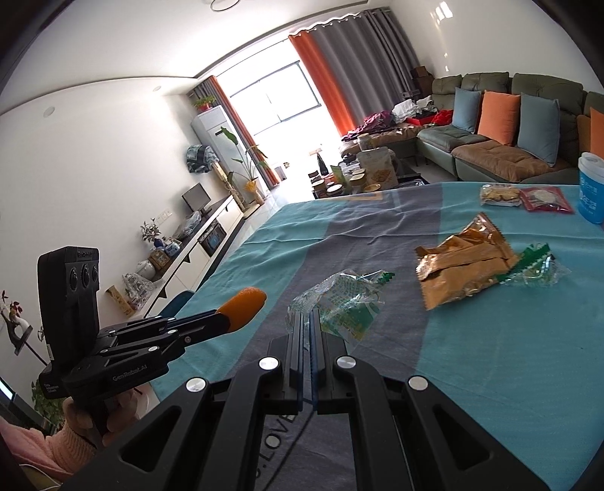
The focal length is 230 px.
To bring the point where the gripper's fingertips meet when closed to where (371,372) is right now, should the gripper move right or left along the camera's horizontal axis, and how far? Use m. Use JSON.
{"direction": "right", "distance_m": 0.022}

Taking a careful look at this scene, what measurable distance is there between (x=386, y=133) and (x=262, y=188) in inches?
82.81

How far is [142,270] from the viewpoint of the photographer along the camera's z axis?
5.503 feet

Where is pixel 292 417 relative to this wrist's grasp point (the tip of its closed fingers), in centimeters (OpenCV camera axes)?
(-1.0, 8.4, 2.1)

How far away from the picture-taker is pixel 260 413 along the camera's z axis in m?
0.060

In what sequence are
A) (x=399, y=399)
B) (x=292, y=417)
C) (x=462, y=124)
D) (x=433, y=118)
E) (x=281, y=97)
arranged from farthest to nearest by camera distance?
1. (x=281, y=97)
2. (x=433, y=118)
3. (x=462, y=124)
4. (x=292, y=417)
5. (x=399, y=399)

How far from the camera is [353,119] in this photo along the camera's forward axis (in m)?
3.021

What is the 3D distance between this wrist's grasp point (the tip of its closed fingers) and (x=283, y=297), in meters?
0.143

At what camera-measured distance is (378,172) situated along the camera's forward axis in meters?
1.012

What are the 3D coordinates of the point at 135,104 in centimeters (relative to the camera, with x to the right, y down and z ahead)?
(-214.0, -199.6, 183.8)

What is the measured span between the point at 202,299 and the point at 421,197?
0.374m

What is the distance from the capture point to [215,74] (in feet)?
8.768

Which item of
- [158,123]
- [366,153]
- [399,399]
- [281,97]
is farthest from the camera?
[281,97]

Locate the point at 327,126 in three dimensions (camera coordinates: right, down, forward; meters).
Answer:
(0.397, -2.310, 3.468)

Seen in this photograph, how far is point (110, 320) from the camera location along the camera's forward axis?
131.9 centimetres

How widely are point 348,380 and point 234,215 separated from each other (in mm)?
3007

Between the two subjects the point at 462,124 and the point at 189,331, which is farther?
the point at 462,124

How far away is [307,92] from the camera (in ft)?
10.143

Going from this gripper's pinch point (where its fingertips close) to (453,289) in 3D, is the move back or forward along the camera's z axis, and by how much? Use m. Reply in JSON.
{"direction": "forward", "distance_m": 0.028}

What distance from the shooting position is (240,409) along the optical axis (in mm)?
55

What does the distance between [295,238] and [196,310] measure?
196 millimetres

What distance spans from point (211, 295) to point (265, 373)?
30.5 cm

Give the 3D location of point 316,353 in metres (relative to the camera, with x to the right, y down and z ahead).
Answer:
(0.005, 0.036, 0.087)

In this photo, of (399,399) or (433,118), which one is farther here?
(433,118)

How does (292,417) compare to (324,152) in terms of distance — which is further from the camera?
(324,152)

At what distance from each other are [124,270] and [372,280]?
217.2cm

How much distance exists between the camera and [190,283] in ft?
6.234
